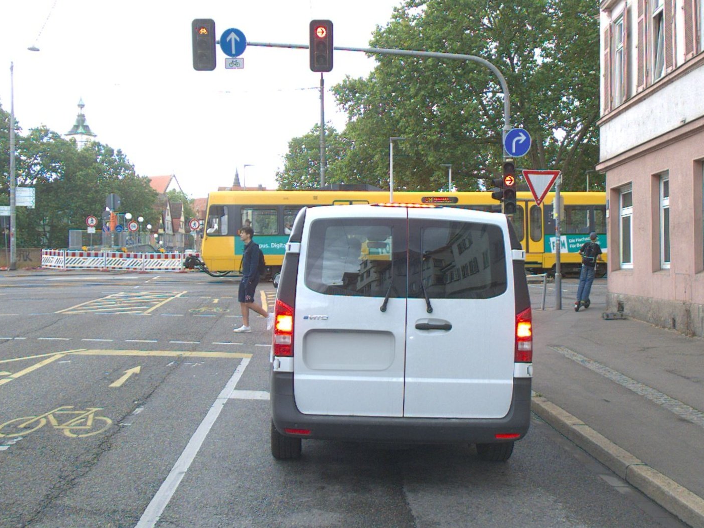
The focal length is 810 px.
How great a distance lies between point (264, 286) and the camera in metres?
14.8

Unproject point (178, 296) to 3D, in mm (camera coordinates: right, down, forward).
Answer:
(-5217, 927, 24494)

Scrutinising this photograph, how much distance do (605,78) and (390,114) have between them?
25.0 meters

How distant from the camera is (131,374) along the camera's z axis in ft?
32.9

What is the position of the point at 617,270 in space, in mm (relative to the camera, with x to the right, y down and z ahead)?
(6214, 134, 18983)

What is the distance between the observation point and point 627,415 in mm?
7553

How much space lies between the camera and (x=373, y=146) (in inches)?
1983

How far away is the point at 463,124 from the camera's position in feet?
139

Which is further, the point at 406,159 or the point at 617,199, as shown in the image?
the point at 406,159

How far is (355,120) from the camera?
45.2m

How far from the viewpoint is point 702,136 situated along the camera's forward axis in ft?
44.9

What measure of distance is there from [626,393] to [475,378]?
4.09 m

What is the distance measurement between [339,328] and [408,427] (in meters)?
0.77

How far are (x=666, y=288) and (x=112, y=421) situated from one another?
11603 millimetres

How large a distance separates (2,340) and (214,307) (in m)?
7.33

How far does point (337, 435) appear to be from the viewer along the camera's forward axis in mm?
5315

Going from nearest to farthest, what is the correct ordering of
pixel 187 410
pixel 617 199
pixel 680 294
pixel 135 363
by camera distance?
pixel 187 410
pixel 135 363
pixel 680 294
pixel 617 199

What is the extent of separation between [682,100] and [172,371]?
10059 mm

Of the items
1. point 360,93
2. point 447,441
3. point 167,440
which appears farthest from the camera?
point 360,93

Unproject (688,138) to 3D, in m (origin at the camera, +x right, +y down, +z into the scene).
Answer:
(5.95, -2.13, 14.33)

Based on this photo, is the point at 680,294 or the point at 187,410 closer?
the point at 187,410

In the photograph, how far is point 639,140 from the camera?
667 inches
